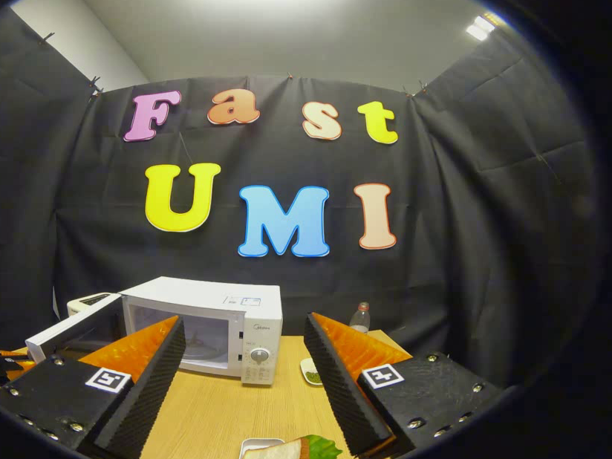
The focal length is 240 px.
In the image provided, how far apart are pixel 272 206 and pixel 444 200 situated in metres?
0.773

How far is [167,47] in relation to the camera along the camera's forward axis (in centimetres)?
136.3

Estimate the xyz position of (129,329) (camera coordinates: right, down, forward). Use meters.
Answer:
(-0.424, 0.306, 0.436)

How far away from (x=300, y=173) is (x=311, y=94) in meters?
0.495

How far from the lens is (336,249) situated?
0.925m

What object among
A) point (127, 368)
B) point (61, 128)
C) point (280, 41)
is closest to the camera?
point (127, 368)

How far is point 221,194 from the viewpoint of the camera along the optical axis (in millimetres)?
860

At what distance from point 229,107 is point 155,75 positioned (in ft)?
6.472

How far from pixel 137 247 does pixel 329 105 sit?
1.128 metres

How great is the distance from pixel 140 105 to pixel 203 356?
124.4cm

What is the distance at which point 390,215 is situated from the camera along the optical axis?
976 millimetres

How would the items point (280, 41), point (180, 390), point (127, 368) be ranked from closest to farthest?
point (127, 368) → point (180, 390) → point (280, 41)

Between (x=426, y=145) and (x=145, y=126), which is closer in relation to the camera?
(x=145, y=126)

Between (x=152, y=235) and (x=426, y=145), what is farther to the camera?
(x=426, y=145)

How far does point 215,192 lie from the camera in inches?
33.65

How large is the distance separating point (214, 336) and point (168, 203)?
0.599 meters

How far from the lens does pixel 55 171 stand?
1.918 ft

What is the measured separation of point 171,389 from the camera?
14.63 inches

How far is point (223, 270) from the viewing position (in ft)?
2.737

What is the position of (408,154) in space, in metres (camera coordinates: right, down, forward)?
(0.509, -0.382, 1.023)

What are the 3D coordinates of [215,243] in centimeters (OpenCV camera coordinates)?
(-33.2, 6.1, 83.7)

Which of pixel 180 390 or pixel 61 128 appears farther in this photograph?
pixel 61 128

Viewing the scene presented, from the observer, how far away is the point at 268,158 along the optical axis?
0.913 meters
